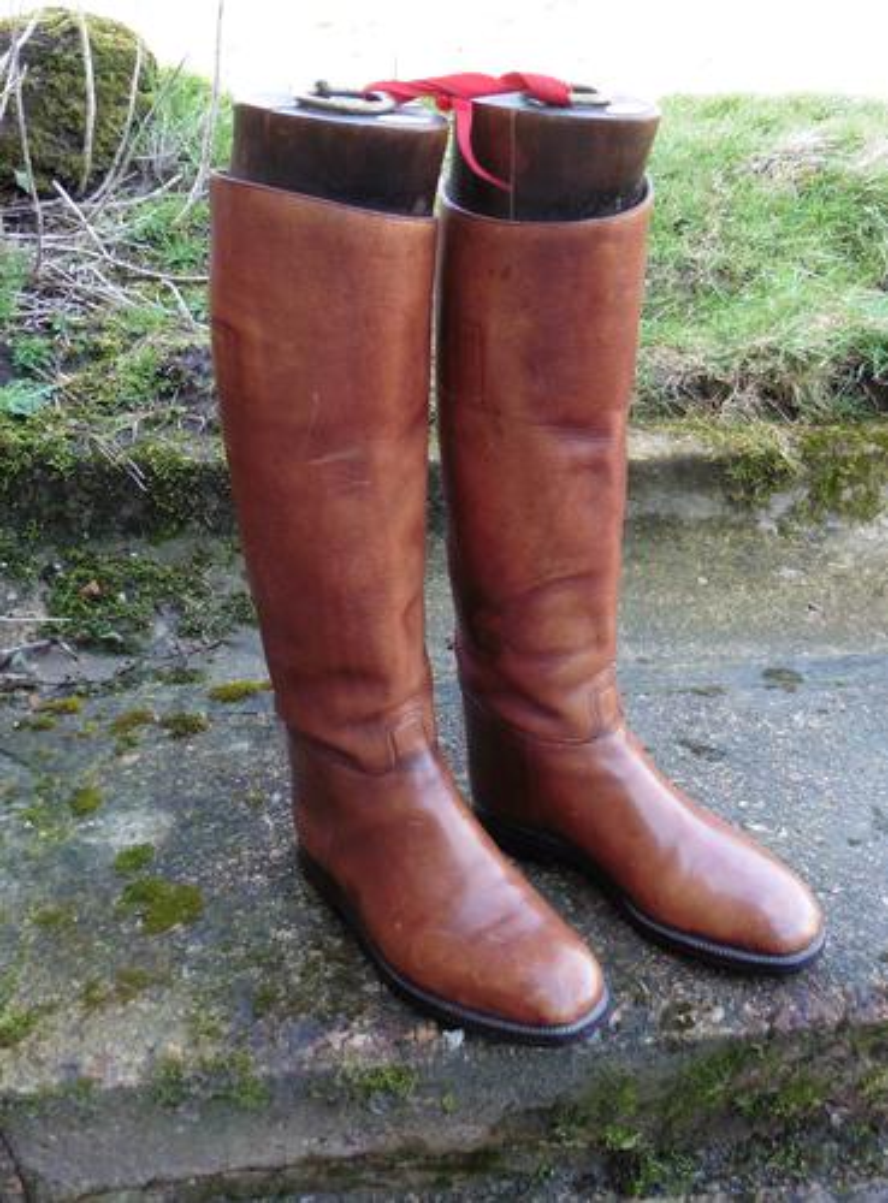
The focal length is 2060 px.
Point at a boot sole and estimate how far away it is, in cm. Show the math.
Pixel: (636, 915)
Edge pixels: (477, 816), (792, 973)
Span in pixels = √((792 − 477)² + (973 − 816)²) = 352 px
Actual span ≈ 19.8 cm
Depth = focal length × actual span ÷ span in pixels = 2060 × 19.8 ÷ 352 = 115.9 cm
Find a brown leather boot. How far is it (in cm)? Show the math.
Pixel: (364, 609)
Edge pixels: (270, 191), (465, 1021)
Span in pixels = √((465 − 270)² + (1021 − 191)²) = 853 px
Actual span ≈ 43.3 cm
Depth = focal length × actual span ÷ span in pixels = 2060 × 43.3 ÷ 853 = 104.6 cm
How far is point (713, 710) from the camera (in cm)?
135.4
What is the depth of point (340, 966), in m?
1.098
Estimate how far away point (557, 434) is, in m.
1.062
